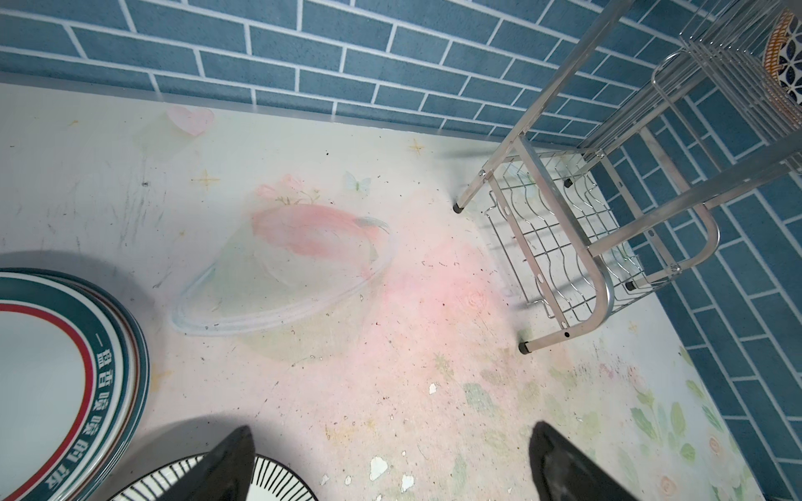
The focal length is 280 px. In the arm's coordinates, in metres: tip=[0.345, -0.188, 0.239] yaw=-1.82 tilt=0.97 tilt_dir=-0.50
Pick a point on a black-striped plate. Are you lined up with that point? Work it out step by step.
Black-striped plate: at (277, 484)
Going straight down, the gripper lands at: (315, 420)
Error right in the picture ≈ -0.030 m
Error up in the picture ≈ -0.045 m
Picture right, in the arm's axes = (cos(yaw), sin(yaw)) = (cos(-1.82), sin(-1.82)) = (-0.247, -0.969)
Picture up, in the arm's axes = (-sin(yaw), cos(yaw)) = (0.969, -0.247)
Move = error right × picture right + error up × picture up = -0.030 × (-0.247, -0.969) + (-0.045) × (0.969, -0.247) = (-0.036, 0.040) m
Target = tip + move = (0.345, -0.188) + (-0.036, 0.040) = (0.309, -0.148) m
Distance to move = √((-0.036)² + 0.040²) = 0.054 m
Lined up (within 0.02 m)? 0.054 ≥ 0.02, so no
